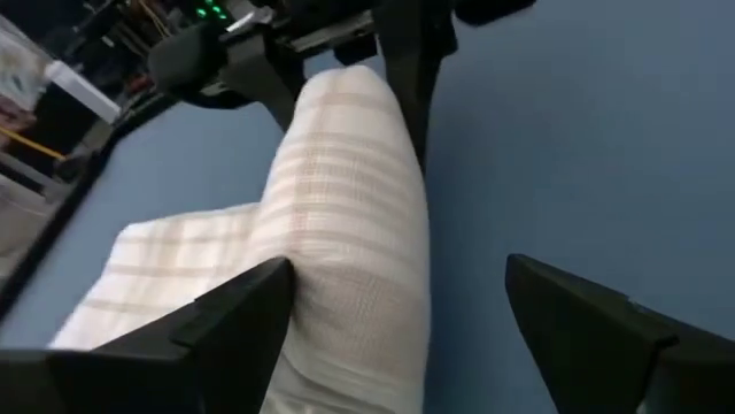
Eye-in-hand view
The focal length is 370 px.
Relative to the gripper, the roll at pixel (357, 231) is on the left.
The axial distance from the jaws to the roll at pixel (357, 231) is 0.7 centimetres.
